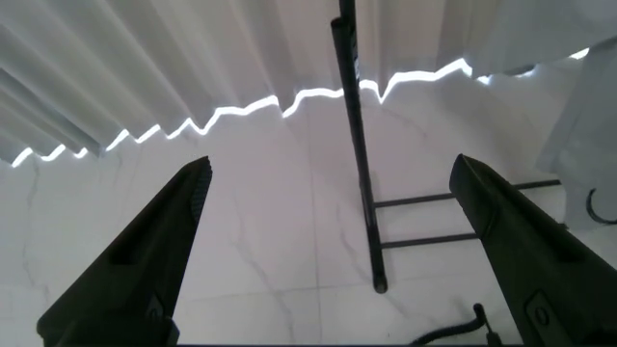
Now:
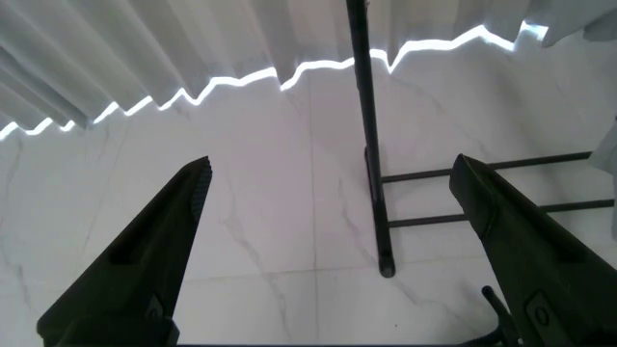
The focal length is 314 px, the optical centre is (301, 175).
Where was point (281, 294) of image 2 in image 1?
[288, 310]
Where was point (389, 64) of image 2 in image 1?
[380, 94]
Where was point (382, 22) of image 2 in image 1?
[372, 59]
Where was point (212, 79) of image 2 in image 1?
[217, 109]
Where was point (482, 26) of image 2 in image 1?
[462, 59]
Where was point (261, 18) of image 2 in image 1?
[263, 57]
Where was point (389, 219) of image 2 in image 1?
[382, 241]
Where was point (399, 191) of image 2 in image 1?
[390, 215]
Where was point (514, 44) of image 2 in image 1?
[490, 77]
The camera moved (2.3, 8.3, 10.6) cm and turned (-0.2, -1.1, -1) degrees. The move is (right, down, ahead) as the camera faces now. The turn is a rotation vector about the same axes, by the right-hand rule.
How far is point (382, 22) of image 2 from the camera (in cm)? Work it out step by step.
In image 1: (372, 59)
Lens distortion: small
Without the rotation = (372, 59) rotated by (0.2, 1.1, 1) degrees = (381, 59)
Parallax in y = 59 - 22 = 37 px
Pixels from centre = 59 - 175 = -116 px
Depth = (focal length × move down - pixels from centre × move ahead) / parallax = (314 × 8.3 - (-116) × 10.6) / 37 = (2606.2 - (-1229.6)) / 37 = 3835.8 / 37 = 103.7 cm
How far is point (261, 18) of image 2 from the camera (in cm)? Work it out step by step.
In image 1: (263, 57)
Lens distortion: small
Without the rotation = (263, 57) rotated by (0.2, 1.1, 1) degrees = (271, 55)
Parallax in y = 55 - 18 = 37 px
Pixels from centre = 55 - 175 = -120 px
Depth = (focal length × move down - pixels from centre × move ahead) / parallax = (314 × 8.3 - (-120) × 10.6) / 37 = (2606.2 - (-1272)) / 37 = 3878.2 / 37 = 104.8 cm
